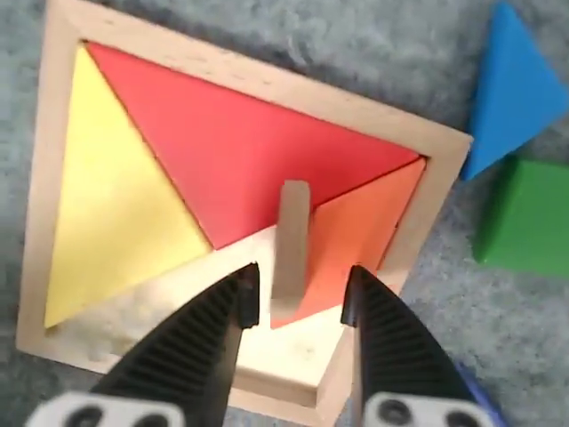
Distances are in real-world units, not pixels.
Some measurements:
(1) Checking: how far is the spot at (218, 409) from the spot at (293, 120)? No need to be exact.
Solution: 8 cm
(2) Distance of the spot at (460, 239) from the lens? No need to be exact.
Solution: 14 cm
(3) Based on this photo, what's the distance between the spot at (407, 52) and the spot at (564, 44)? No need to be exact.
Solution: 4 cm
